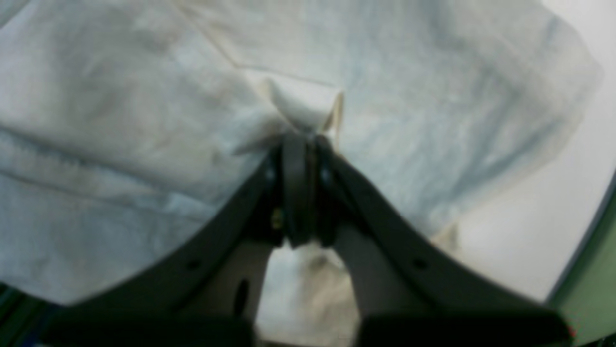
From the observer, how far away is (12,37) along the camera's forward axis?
97 millimetres

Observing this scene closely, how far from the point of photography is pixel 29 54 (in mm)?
100

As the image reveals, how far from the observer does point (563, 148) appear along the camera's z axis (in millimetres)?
134

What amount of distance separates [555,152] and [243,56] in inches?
6.35

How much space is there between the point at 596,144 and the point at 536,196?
0.128ft

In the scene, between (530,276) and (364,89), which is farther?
(530,276)

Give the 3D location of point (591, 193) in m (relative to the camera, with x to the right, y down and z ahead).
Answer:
(0.159, 0.011, 0.146)

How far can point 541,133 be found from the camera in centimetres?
13.0

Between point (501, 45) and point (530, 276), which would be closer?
point (501, 45)

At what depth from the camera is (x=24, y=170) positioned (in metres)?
0.109

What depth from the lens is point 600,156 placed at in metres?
0.138

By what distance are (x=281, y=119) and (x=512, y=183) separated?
12.5 centimetres

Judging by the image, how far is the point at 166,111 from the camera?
0.110 m

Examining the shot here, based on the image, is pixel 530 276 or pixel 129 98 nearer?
pixel 129 98

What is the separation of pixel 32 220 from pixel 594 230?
0.981ft

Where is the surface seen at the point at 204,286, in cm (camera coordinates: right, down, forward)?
(-2.1, 2.3, 5.3)

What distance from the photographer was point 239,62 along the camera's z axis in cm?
11.1

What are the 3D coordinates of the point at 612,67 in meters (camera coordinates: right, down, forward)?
(0.145, -0.051, 0.123)

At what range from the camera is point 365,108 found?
0.121 m

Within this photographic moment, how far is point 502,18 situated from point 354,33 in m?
0.065

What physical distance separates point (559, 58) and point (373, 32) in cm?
8.9
